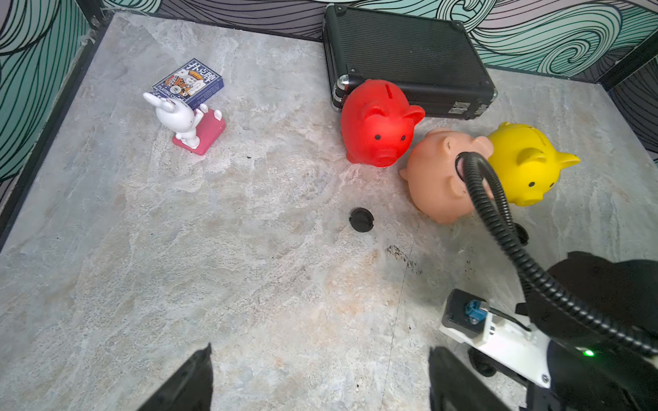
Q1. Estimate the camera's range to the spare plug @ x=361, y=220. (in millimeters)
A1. Its depth is about 377 millimeters.

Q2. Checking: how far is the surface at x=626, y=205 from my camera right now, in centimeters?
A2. The camera is 50.3 centimeters from the surface at x=626, y=205.

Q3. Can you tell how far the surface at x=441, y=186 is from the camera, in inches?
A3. Looks like 13.8 inches.

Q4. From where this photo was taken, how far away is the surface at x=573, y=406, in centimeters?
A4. Close to 21.8 centimeters.

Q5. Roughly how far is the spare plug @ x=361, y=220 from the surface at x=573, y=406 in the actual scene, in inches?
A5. About 10.1 inches apart.

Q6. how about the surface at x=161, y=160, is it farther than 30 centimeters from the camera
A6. yes

